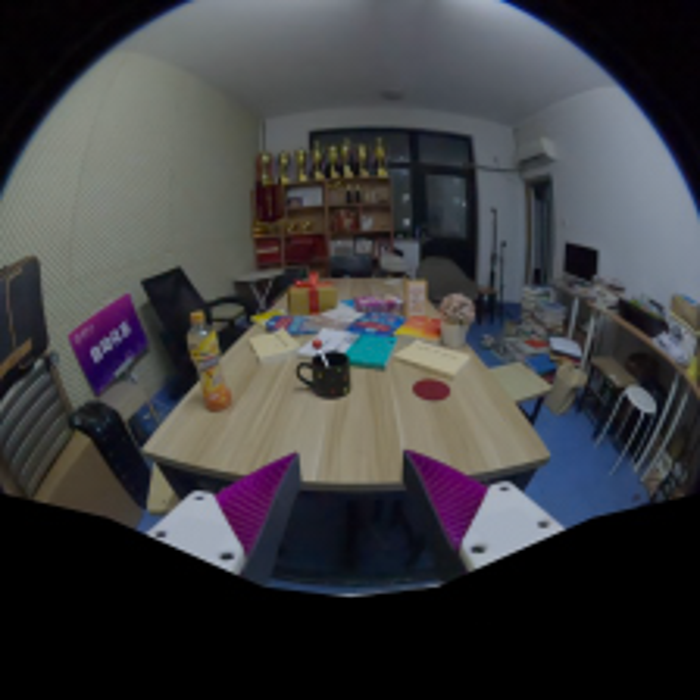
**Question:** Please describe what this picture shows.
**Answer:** A fisheye view from a gripper shows a cluttered room with a wooden table holding a bottle, a dark mug, papers and a gift box, with a shelf of trophies in the background.

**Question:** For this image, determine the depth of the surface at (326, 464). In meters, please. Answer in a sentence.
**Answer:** The z-distance from the camera to the surface at (326, 464) is 0.45 m.

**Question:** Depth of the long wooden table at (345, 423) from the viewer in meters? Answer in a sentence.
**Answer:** Relative to the camera, the long wooden table at (345, 423) sits at a depth of 0.55 m.

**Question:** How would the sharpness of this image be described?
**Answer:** Somewhat soft and low in detail

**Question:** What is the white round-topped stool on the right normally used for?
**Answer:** Sitting on

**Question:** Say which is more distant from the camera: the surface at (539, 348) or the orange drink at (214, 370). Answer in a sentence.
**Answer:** Of the surface at (539, 348) and the orange drink at (214, 370), the more remote from the camera is the surface at (539, 348).

